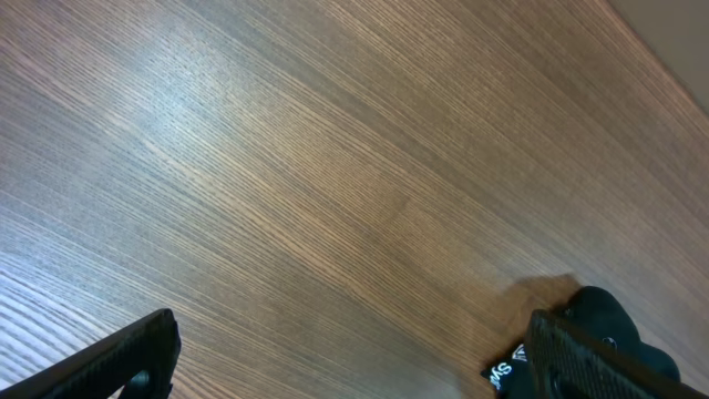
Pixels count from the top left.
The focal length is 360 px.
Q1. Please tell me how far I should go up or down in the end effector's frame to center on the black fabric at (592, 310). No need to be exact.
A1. down 18 cm

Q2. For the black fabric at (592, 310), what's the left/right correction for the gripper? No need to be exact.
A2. right 23 cm

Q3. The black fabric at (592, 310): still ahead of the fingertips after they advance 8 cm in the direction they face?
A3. yes

